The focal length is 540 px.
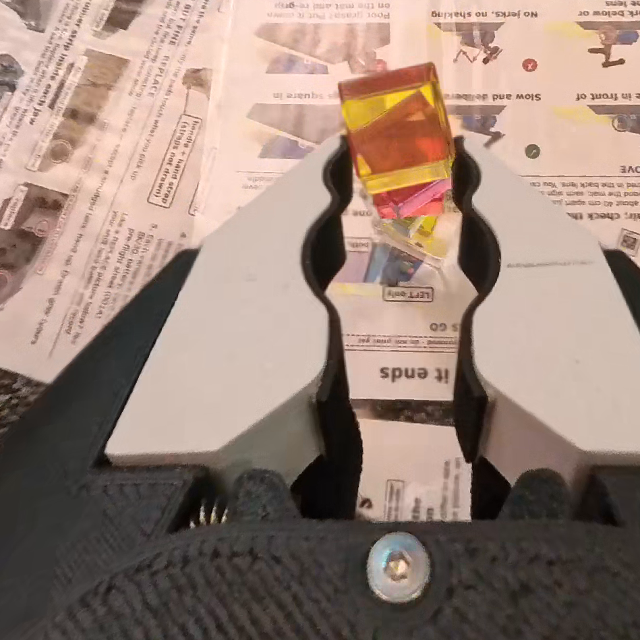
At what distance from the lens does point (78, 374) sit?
82 mm

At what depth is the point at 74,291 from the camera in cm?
32.6

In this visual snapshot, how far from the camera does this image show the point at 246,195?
30.5 centimetres

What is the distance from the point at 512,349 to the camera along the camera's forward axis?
0.076 m

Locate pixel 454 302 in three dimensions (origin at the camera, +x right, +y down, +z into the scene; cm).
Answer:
(7.2, -1.2, 28.4)

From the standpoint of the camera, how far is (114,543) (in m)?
0.067

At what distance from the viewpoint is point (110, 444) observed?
75 mm

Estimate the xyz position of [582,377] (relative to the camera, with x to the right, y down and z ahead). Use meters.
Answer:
(0.035, 0.007, 0.072)

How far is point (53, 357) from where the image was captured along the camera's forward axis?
32.7 cm

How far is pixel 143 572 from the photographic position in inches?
2.36

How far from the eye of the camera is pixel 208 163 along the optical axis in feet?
1.020
